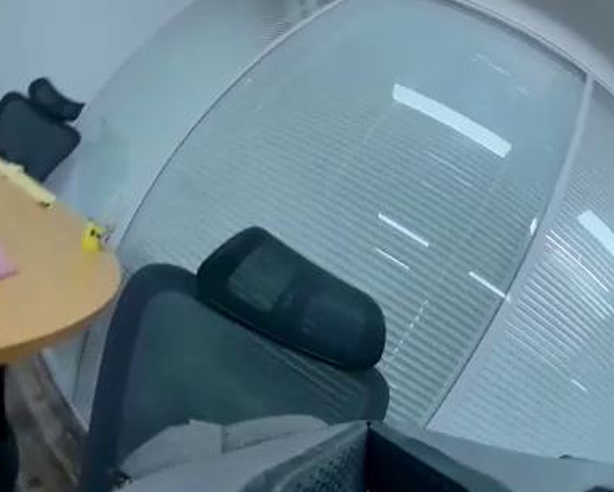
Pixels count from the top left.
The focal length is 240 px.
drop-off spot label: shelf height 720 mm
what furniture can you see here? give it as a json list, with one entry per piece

["chair", "chair", "table"]

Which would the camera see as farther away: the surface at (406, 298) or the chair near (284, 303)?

Ranking the surface at (406, 298) and the chair near (284, 303) by depth, the farther comes out as the surface at (406, 298).

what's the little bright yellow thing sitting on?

on the edge of the table

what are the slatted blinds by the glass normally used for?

blocking light and giving privacy

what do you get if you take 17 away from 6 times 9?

37

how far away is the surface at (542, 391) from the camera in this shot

The image puts the surface at (542, 391) at a depth of 35.7 centimetres.

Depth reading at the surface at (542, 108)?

The camera is separated from the surface at (542, 108) by 58.1 centimetres.

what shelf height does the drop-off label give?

the label gives a shelf height of 720 mm.

